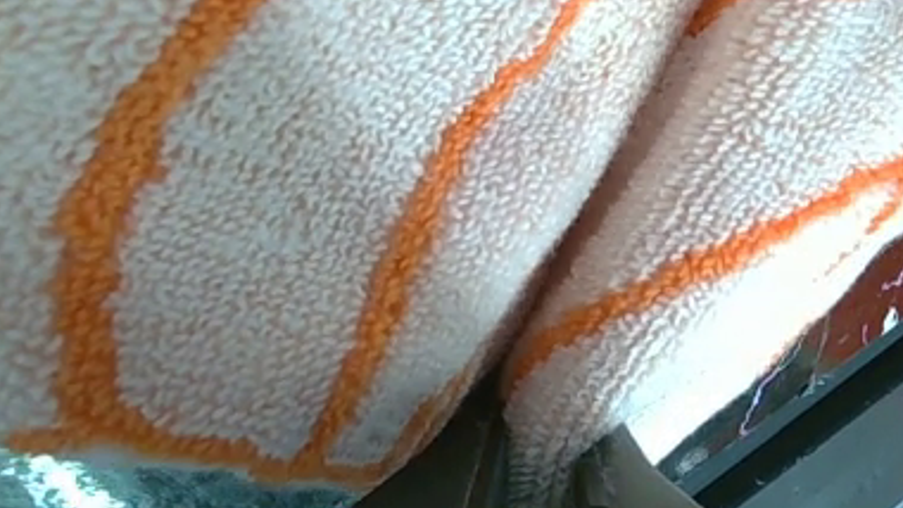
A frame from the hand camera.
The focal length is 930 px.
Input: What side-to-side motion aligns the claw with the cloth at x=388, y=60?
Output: left 13 mm
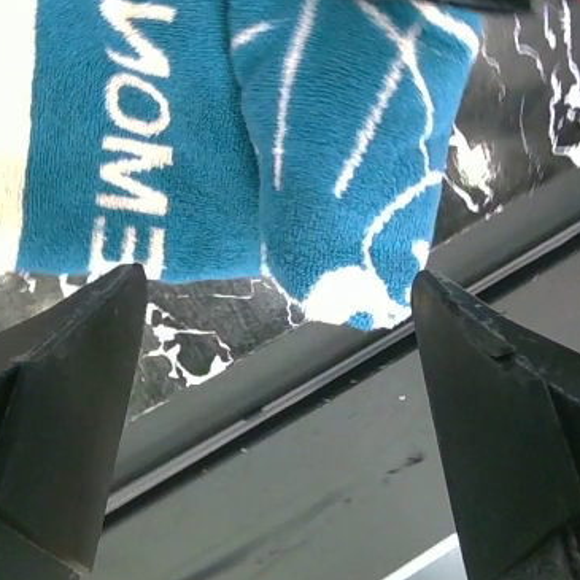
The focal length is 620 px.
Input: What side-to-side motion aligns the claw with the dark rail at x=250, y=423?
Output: left 16 mm
